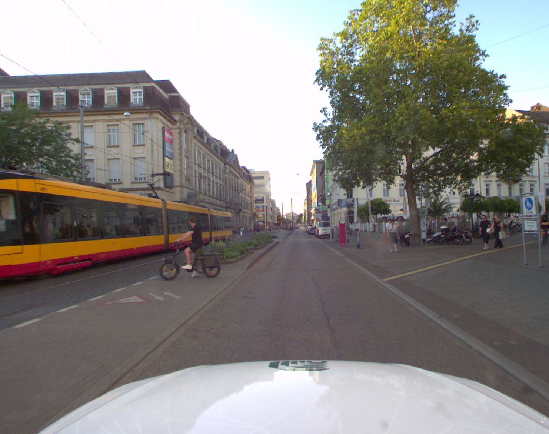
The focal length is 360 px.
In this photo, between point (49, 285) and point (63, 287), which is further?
point (49, 285)

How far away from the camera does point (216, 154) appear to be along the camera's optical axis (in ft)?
250

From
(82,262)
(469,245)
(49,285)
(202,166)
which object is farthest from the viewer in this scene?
(202,166)

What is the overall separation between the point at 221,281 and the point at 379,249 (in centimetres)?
1288

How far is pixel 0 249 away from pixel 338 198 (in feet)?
182

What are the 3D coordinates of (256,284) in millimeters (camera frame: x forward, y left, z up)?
(9736, 462, -1809)

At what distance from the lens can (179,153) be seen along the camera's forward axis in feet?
174

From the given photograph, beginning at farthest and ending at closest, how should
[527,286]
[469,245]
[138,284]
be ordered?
[469,245] > [138,284] > [527,286]

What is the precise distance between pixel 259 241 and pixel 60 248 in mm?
15042

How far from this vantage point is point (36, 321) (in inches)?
246

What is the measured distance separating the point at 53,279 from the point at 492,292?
13.0 meters

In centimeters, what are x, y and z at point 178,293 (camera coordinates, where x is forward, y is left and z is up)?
(864, 226, -180)

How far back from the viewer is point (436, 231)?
983 inches

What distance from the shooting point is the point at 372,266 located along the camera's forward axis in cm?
1339

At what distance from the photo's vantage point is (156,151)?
4768 centimetres

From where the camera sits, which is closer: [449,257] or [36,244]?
[36,244]

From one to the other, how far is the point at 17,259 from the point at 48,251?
3.67 feet

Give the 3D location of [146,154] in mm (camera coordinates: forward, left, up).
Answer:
(47774, 16425, 7940)

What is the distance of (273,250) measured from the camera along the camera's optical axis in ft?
78.7

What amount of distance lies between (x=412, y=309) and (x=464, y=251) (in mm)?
12029

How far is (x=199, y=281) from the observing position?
10682 millimetres

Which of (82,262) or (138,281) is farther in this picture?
(82,262)

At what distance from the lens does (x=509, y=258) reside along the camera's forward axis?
12.7 meters
